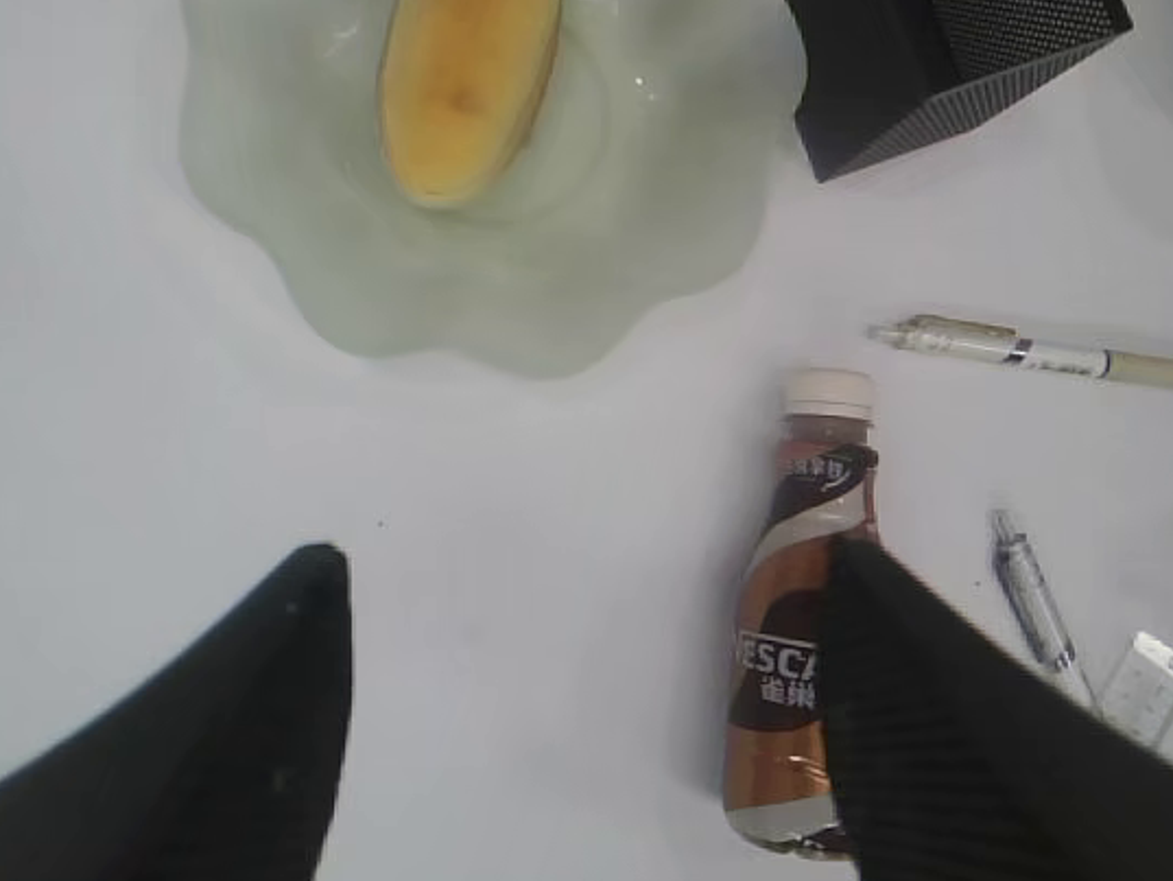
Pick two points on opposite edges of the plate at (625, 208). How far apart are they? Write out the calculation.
Real size ~ 20.8 cm
Opposite edges: (184, 111), (791, 111)
Size in pixels = 791 - 184 = 607 px
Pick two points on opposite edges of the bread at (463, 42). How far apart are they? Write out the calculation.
Real size ~ 5.7 cm
Opposite edges: (390, 24), (551, 64)
Size in pixels = sqrt((551 - 390)**2 + (64 - 24)**2) = 166 px
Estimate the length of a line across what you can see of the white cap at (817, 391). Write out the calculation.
Real size ~ 3.0 cm
Opposite edges: (786, 389), (871, 397)
Size in pixels = sqrt((871 - 786)**2 + (397 - 389)**2) = 85 px
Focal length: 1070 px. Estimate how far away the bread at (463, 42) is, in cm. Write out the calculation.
Depth = focal length * real size / size in pixels = 1070 * 5.7 / 166 = 36.7 cm
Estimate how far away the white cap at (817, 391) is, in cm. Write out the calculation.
Depth = focal length * real size / size in pixels = 1070 * 3.0 / 85 = 37.8 cm
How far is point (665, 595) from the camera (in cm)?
41.3
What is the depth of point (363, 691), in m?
0.399
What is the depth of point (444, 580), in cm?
40.6
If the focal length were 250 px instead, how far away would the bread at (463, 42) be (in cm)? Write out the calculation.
Depth = focal length * real size / size in pixels = 250 * 5.7 / 166 = 8.6 cm
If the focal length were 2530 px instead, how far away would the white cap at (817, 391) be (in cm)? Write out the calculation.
Depth = focal length * real size / size in pixels = 2530 * 3.0 / 85 = 89.3 cm
